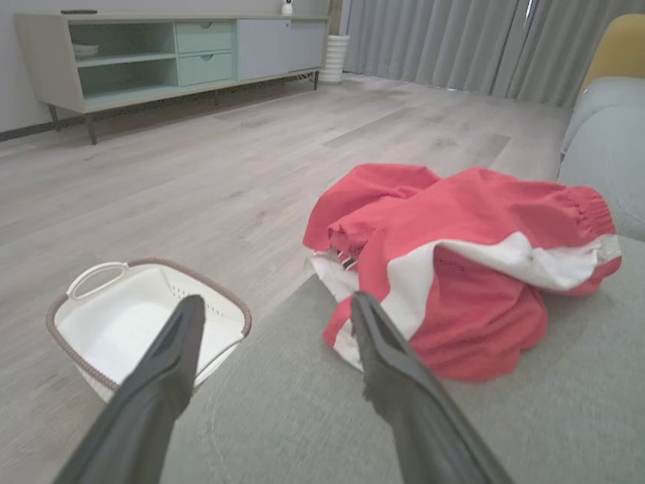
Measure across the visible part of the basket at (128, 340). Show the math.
Actual span ≈ 25.0 cm
Edges: (88, 381), (197, 272)
Span in pixels = sqrt((197 - 88)^2 + (381 - 272)^2) = 154 px
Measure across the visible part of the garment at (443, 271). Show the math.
Actual span ≈ 21.5 cm
Edges: (315, 257), (596, 288)
Span in pixels = sqrt((596 - 315)^2 + (288 - 257)^2) = 283 px
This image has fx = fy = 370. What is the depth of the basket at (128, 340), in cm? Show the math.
Distance from the camera = focal length * actual span / span in pixels = 370 * 25.0 / 154 = 60.1 cm
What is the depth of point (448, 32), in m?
3.157
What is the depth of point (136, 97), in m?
1.752
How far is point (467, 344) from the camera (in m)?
0.223
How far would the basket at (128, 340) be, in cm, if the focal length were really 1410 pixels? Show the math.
Distance from the camera = focal length * actual span / span in pixels = 1410 * 25.0 / 154 = 228.9 cm
